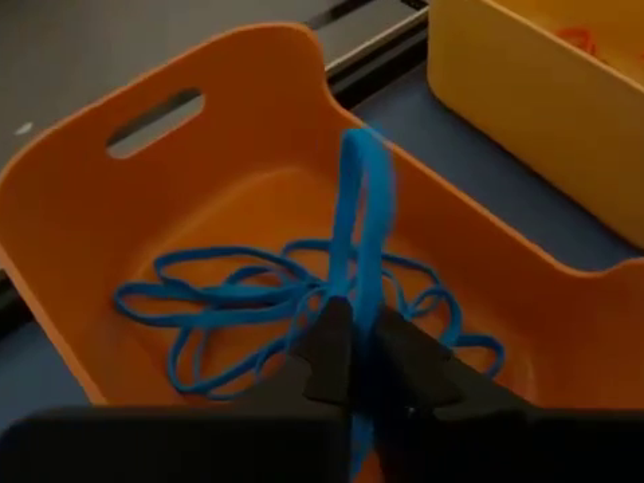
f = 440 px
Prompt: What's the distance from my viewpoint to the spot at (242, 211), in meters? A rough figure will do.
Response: around 0.23 metres

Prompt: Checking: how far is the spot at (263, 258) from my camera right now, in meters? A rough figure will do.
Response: around 0.21 metres

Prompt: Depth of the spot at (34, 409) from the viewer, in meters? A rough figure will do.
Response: around 0.18 metres

